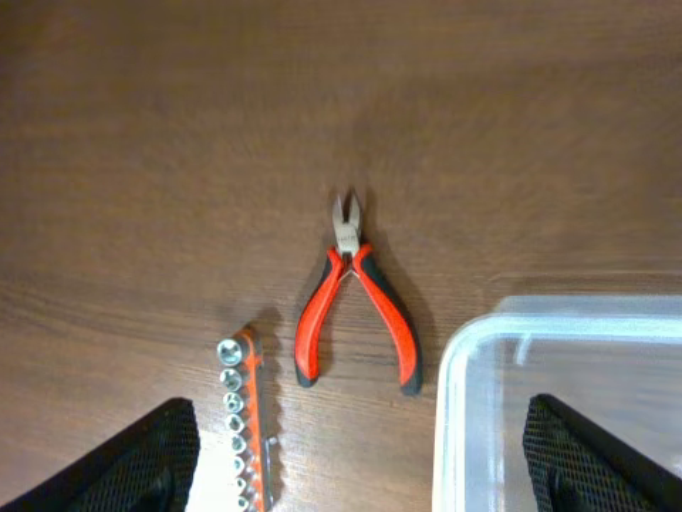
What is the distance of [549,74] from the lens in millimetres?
210

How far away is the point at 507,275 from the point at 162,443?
18.5 centimetres

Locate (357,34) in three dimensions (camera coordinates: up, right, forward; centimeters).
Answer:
(11.7, 0.9, 24.3)

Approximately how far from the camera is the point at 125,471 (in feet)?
0.233

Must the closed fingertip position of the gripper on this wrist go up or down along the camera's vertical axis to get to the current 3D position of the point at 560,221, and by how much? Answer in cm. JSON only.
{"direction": "up", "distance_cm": 5.0}

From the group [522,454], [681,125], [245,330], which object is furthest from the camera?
[245,330]

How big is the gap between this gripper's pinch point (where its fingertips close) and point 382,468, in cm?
19.1

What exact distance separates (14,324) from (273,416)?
236mm

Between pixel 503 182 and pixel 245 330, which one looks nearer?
pixel 503 182

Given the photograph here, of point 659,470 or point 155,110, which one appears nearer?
point 659,470

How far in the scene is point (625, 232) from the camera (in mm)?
204

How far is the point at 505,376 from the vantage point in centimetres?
23.1

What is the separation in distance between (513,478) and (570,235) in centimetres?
12.9

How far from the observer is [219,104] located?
0.281m

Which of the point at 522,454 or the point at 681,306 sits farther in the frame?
the point at 522,454

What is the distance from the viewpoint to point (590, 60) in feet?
0.665

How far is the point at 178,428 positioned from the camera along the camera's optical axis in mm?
89

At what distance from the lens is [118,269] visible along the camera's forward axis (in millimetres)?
326

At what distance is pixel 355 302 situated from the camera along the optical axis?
0.259 meters

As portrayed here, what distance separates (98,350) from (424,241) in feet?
0.827

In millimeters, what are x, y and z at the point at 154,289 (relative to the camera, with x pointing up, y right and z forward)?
(-22, -124, 315)

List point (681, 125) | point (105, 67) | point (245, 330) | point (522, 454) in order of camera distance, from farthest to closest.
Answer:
point (105, 67) > point (245, 330) > point (522, 454) > point (681, 125)

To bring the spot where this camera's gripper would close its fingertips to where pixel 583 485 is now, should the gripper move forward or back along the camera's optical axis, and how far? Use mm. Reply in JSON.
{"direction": "back", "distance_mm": 23}

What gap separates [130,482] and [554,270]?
20.1 centimetres

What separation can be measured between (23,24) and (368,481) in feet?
1.273

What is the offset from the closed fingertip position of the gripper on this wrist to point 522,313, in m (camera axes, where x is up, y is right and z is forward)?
(0.005, 0.086, 0.130)

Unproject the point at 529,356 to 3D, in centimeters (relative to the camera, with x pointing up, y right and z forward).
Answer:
(-5.0, 9.4, 22.6)
